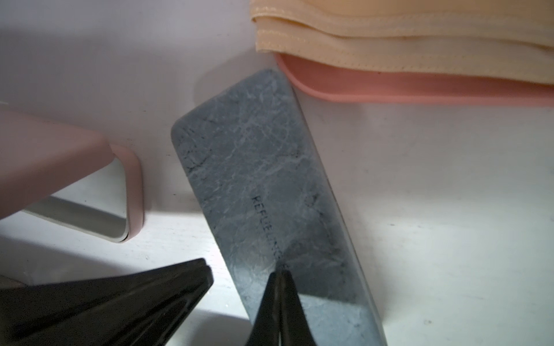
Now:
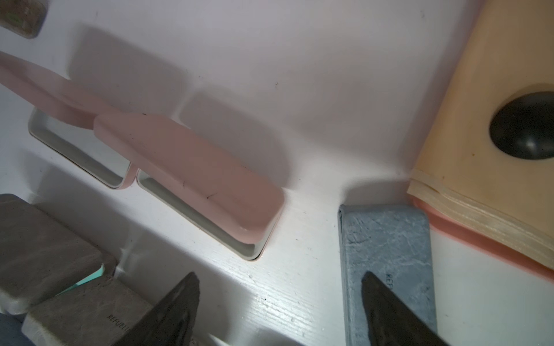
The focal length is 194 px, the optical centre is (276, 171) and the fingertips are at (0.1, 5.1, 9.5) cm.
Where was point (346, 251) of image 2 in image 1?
[193, 185]
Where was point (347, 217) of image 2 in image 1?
[173, 133]
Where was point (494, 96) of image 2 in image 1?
out of view
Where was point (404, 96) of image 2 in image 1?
out of view
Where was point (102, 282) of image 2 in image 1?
out of view
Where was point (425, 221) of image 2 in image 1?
[279, 83]
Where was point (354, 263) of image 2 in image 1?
[206, 200]
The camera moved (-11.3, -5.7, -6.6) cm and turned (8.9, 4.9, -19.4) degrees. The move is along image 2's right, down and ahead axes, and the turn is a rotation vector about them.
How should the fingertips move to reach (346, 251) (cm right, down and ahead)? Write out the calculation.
Same point in image 1: (193, 185)
Lens distortion: small
With the camera's turn undone = (193, 185) rotated by (-8.9, -4.9, 19.4) degrees = (167, 183)
Disparity in x = 167 - 346 = -179 px
Pixels from centre = 167 - 276 = -109 px
Depth = (focal length * move right - pixels from centre * move ahead) / disparity = (194 * (-11.3) - (-109) * (-6.6)) / (-179) = (-2192.2 - 719.4) / (-179) = -2911.6 / (-179) = 16.3 cm
Right of the camera: about 5.9 cm
Down from the camera: about 6.2 cm
From the fingertips = (right, down, depth) - fingertips = (5.9, 6.2, 16.3) - (0.1, 5.1, 9.5) = (5.8, 1.1, 6.8) cm
Between the fingers? no
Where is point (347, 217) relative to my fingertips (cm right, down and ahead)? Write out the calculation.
Same point in image 1: (173, 133)
Lens distortion: small
With the camera's turn undone = (173, 133) rotated by (-8.9, -4.9, 19.4) degrees = (169, 127)
Disparity in x = 169 - 347 = -178 px
Pixels from centre = 169 - 276 = -107 px
Depth = (focal length * move right - pixels from centre * move ahead) / disparity = (194 * (-11.3) - (-107) * (-6.6)) / (-178) = (-2192.2 - 706.2) / (-178) = -2898.4 / (-178) = 16.3 cm
Right of the camera: about 5.9 cm
Down from the camera: about 3.6 cm
From the fingertips = (right, down, depth) - fingertips = (5.9, 3.6, 16.3) - (0.1, 5.1, 9.5) = (5.8, -1.5, 6.8) cm
Between the fingers? no
